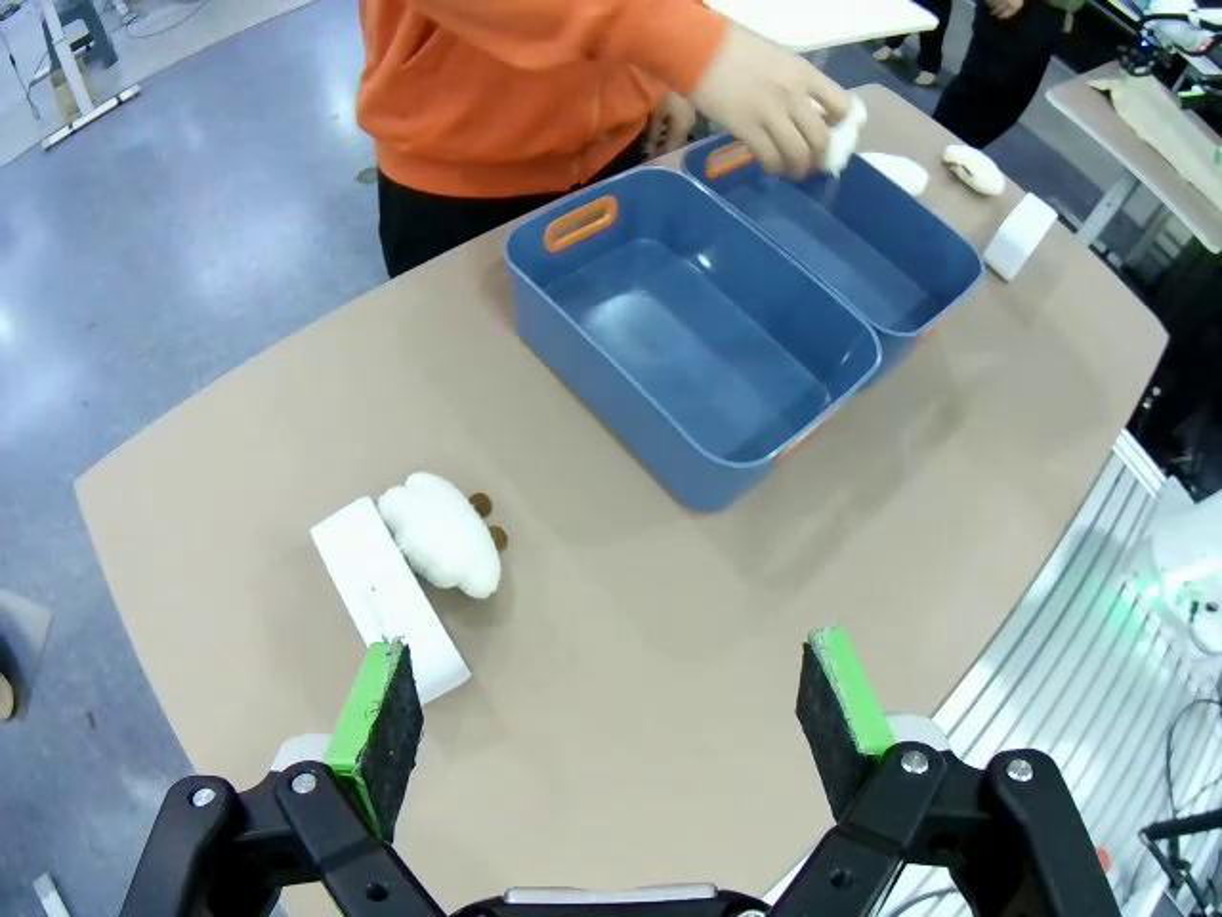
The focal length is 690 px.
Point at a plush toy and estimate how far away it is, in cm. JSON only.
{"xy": [440, 530], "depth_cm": 45.6}
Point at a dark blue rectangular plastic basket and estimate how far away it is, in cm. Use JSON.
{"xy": [694, 335], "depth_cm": 61.6}
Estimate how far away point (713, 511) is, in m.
0.53
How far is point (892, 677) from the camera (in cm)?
49.1
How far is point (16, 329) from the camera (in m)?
1.53
